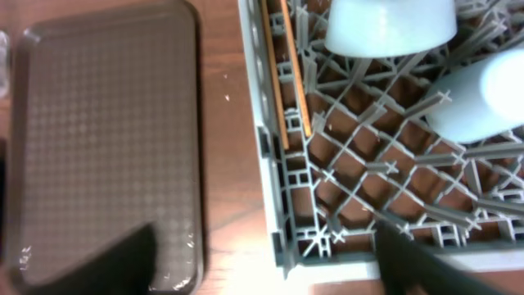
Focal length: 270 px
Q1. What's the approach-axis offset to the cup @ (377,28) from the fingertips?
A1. About 169 millimeters.

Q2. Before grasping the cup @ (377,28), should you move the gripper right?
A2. Yes.

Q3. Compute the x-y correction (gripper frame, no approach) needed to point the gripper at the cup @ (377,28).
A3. Right by 97 millimeters and up by 69 millimeters.

